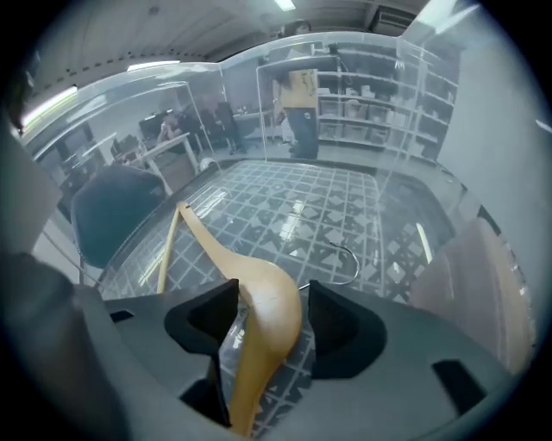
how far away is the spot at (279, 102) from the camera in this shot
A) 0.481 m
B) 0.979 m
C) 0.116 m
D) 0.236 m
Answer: D
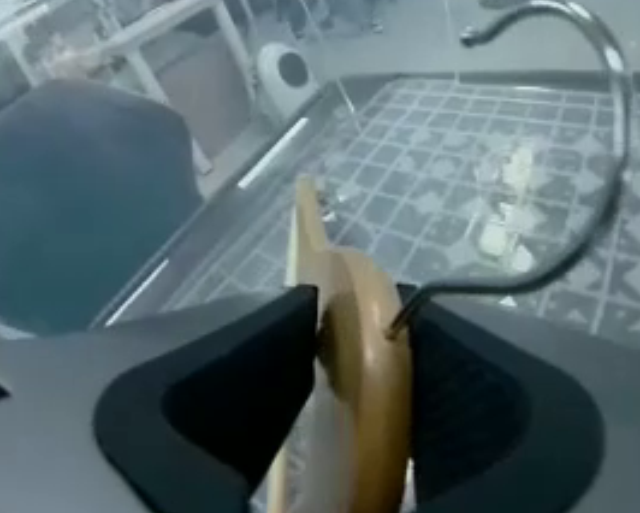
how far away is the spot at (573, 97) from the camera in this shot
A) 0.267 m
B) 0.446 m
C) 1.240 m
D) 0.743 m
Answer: A
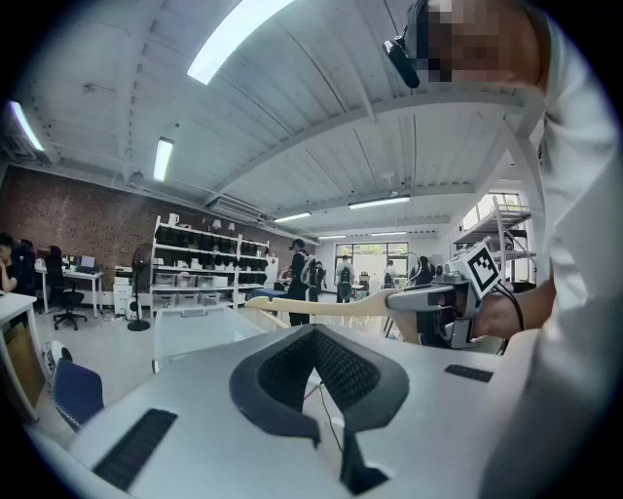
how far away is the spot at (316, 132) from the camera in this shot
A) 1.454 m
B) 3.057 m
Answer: A
